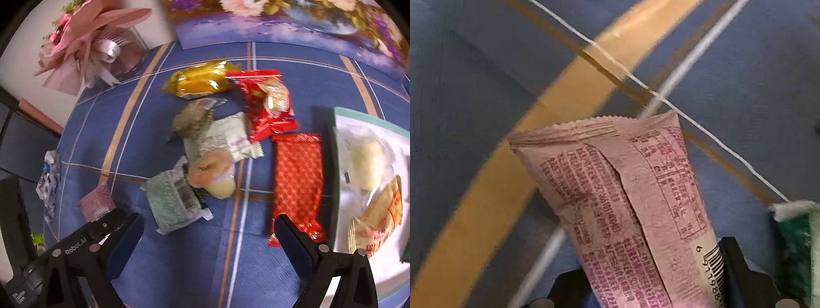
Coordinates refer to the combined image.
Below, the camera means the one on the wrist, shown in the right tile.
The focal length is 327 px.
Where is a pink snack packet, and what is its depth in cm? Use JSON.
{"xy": [630, 222], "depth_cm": 9.3}
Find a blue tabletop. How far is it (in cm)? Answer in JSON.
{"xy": [422, 63], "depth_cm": 13.0}
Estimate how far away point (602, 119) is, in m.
0.106
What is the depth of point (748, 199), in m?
0.163
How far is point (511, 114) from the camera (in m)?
0.138
